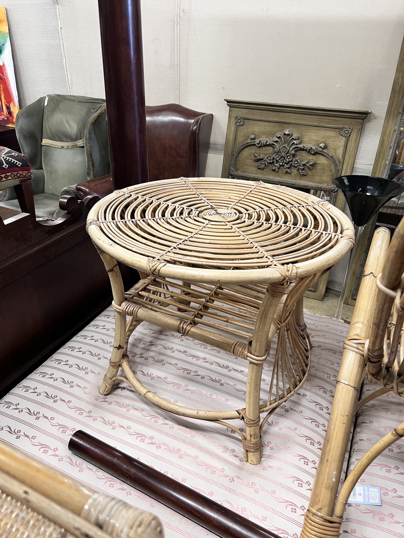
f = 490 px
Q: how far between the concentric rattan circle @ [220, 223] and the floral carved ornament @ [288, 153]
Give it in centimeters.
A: 87 cm
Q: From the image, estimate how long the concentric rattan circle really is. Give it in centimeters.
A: 66 cm
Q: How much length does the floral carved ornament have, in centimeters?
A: 47 cm
